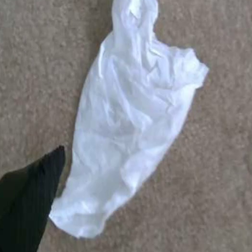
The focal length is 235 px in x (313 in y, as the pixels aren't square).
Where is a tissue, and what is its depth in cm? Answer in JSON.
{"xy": [128, 121], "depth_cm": 16.2}
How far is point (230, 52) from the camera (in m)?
0.184
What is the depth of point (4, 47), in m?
0.169
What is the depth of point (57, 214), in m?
0.158
